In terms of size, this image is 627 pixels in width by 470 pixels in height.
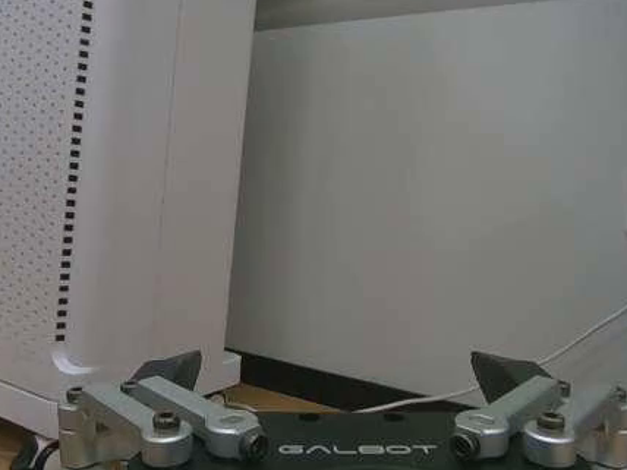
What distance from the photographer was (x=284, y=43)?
1092 millimetres

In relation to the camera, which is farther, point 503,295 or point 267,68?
point 267,68

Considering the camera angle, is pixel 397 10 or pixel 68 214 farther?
pixel 397 10

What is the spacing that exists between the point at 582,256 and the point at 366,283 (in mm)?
346

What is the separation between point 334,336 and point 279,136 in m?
0.389

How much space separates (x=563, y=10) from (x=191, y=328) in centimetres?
71.6

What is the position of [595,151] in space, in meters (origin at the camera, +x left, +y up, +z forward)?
(-0.405, 0.120, 0.824)

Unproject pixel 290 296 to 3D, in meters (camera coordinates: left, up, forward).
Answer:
(0.043, -0.116, 1.079)

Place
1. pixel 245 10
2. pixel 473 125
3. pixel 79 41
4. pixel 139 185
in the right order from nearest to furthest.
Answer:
pixel 79 41 → pixel 139 185 → pixel 245 10 → pixel 473 125

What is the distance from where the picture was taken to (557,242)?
2.781 ft

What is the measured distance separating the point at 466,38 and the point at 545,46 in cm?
12.3

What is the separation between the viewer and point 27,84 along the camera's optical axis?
674mm

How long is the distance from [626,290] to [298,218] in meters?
0.551

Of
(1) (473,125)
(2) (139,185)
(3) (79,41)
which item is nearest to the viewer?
(3) (79,41)

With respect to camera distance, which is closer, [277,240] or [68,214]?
[68,214]

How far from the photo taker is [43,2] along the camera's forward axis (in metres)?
0.663

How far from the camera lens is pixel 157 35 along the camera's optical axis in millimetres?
692

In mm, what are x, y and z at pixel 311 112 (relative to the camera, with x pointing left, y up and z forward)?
(4, 228, 1062)

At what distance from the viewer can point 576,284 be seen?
834mm

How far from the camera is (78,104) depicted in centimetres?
63.6

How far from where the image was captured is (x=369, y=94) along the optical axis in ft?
3.291

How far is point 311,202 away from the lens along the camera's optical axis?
3.475ft

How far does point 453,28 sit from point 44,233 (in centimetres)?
69.0
